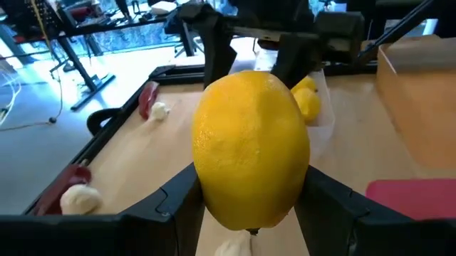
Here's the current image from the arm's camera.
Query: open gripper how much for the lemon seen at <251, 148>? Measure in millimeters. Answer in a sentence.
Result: The real-world width of the lemon seen at <251, 148> is close to 45 millimeters.
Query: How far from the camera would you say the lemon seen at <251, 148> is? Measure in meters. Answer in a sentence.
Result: The lemon seen at <251, 148> is at a depth of 0.078 meters.
